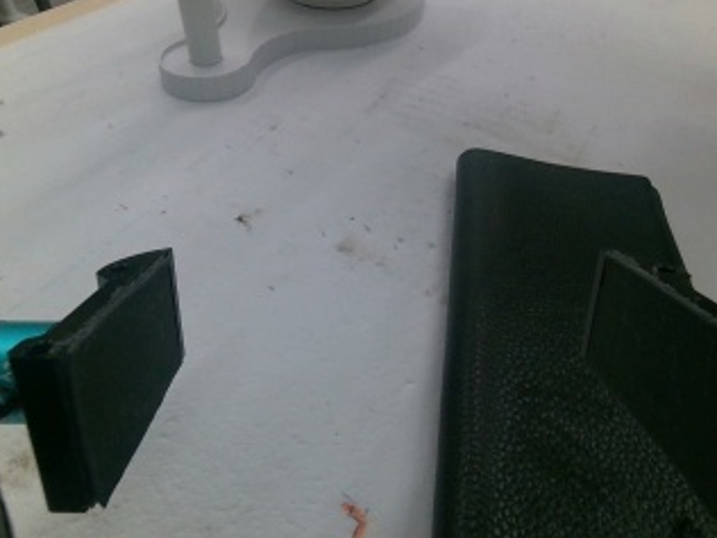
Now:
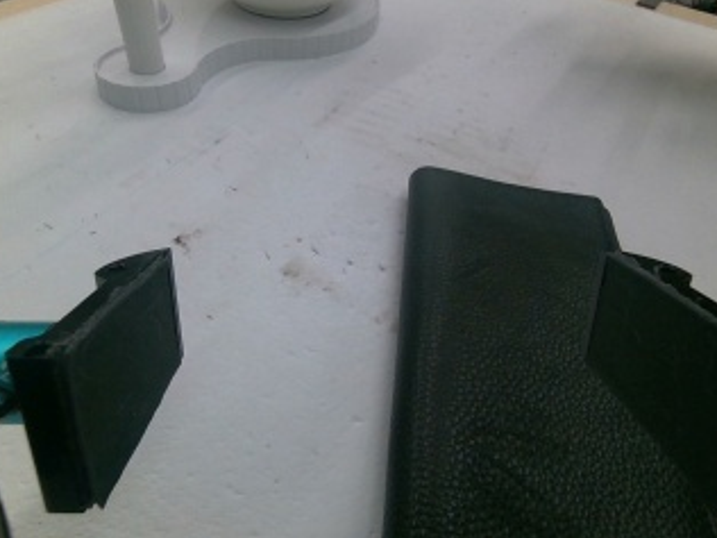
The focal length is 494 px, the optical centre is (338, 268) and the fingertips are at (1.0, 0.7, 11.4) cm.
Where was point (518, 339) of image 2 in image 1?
[564, 309]
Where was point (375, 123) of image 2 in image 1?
[422, 108]
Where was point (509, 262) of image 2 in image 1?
[555, 239]
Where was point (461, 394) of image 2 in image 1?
[510, 359]
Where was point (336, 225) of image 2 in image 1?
[387, 205]
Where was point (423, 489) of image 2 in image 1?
[474, 441]
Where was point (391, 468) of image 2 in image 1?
[443, 424]
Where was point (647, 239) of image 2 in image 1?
[698, 218]
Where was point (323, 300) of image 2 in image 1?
[376, 274]
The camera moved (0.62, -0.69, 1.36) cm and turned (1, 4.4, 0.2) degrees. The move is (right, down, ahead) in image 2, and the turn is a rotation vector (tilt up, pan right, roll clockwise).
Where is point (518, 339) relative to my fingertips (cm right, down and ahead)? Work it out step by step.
In image 1: (564, 309)
Lens distortion: small
Corrected for the turn = (564, 309) rotated by (-1, -4.4, -0.2) degrees = (520, 316)
Shift in y = 316 − 339 = -23 px
Pixels from centre = 316 − 268 = 48 px
Depth = (focal length × move down − pixels from centre × move ahead) / shift = (494 × (-0.69) − 48 × 1.36) / (-23) = (-340.86 − 65.28) / (-23) = -406.14 / (-23) = 17.7 cm
Right of the camera = (x − centre x) × depth / focal length = (518 − 338) × 17.7 / 494 = 6.4 cm
Down from the camera = (y − centre y) × depth / focal length = (339 − 268) × 17.7 / 494 = 2.5 cm
From the fingertips = (right, down, depth) − fingertips = (6.4, 2.5, 17.7) − (1.0, 0.7, 11.4) = (5.4, 1.8, 6.3) cm
Is that point where the fingertips would close? no
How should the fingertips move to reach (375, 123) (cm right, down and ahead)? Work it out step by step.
In image 1: (422, 108)
Lens distortion: small
Corrected for the turn = (422, 108) rotated by (-1, -4.4, -0.2) degrees = (383, 119)
Shift in x = 383 − 375 = 8 px, too small to triangulate
Depth ≈ 29.6 cm
Right of the camera = (x − centre x) × depth / focal length = (375 − 338) × 29.6 / 494 = 2.2 cm
Down from the camera = (y − centre y) × depth / focal length = (123 − 268) × 29.6 / 494 = -8.7 cm
From the fingertips = (right, down, depth) − fingertips = (2.2, -8.7, 29.6) − (1.0, 0.7, 11.4) = (1.2, -9.4, 18.2) cm
Is that point where the fingertips would close? no
